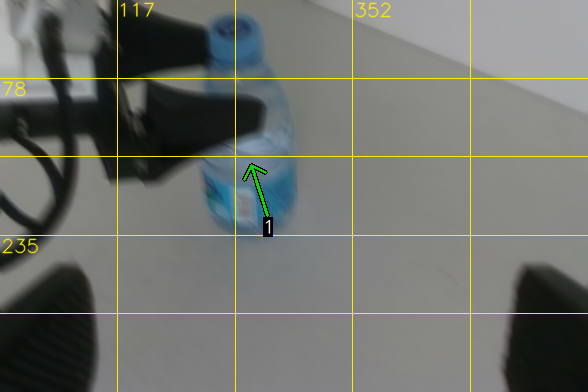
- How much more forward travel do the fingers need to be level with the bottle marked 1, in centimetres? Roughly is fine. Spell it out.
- thirty centimetres
